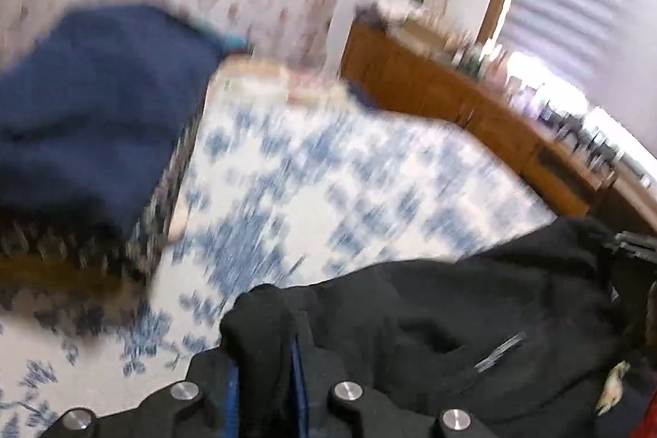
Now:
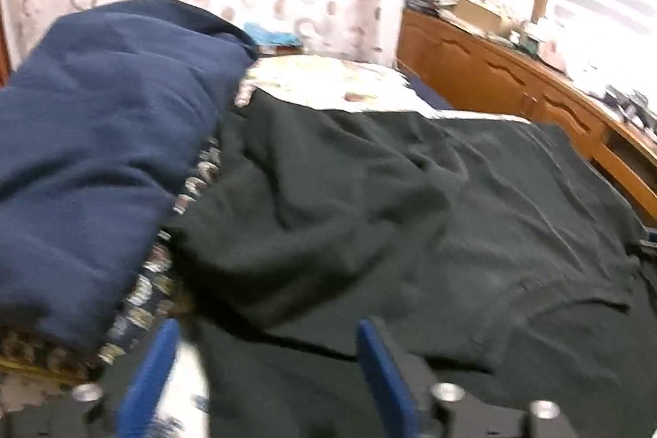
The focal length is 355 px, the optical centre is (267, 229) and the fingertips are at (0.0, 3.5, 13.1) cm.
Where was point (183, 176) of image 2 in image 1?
[176, 139]
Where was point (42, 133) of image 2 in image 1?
[70, 93]
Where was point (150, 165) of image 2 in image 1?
[159, 125]
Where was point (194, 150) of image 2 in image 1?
[183, 123]
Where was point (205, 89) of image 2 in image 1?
[192, 77]
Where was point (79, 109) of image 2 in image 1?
[98, 79]
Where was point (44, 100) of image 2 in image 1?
[65, 70]
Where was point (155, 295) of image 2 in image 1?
[157, 216]
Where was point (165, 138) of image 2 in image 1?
[167, 108]
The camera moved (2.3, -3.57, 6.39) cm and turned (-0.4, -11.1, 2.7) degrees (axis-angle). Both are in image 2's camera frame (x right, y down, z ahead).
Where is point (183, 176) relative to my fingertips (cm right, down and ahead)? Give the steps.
In image 1: (176, 139)
Lens distortion: small
Without the rotation = (176, 139) rotated by (0.4, 11.1, -2.7) degrees = (243, 142)
Parallax in x = 243 - 183 = 60 px
Pixels from centre = 243 - 267 = -24 px
Depth = (focal length · move right - pixels from centre · move ahead) / parallax = (355 · 2.3 - (-24) · 6.39) / 60 = (816.5 - (-153.36)) / 60 = 969.86 / 60 = 16.2 cm
Right of the camera = (x - centre x) · depth / focal length = (183 - 267) · 16.2 / 355 = -3.8 cm
Down from the camera = (y - centre y) · depth / focal length = (176 - 229) · 16.2 / 355 = -2.4 cm
From the fingertips = (right, down, depth) - fingertips = (-3.8, -2.4, 16.2) - (0.0, 3.5, 13.1) = (-3.8, -5.9, 3.1) cm
Between the fingers? no
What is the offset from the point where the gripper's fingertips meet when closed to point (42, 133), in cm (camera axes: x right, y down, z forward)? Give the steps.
In image 1: (70, 93)
Lens distortion: significant, but it mostly cancels in the depth
Without the rotation = (70, 93) rotated by (0.4, 11.1, -2.7) degrees = (146, 109)
Parallax in x = 146 - 42 = 104 px
Pixels from centre = 146 - 267 = -121 px
Depth = (focal length · move right - pixels from centre · move ahead) / parallax = (355 · 2.3 - (-121) · 6.39) / 104 = (816.5 - (-773.19)) / 104 = 1589.69 / 104 = 15.3 cm
Right of the camera ≈ -11.7 cm
Down from the camera ≈ -5.0 cm
From the fingertips = (right, down, depth) - fingertips = (-11.7, -5.0, 15.3) - (0.0, 3.5, 13.1) = (-11.7, -8.5, 2.2) cm
Between the fingers? no
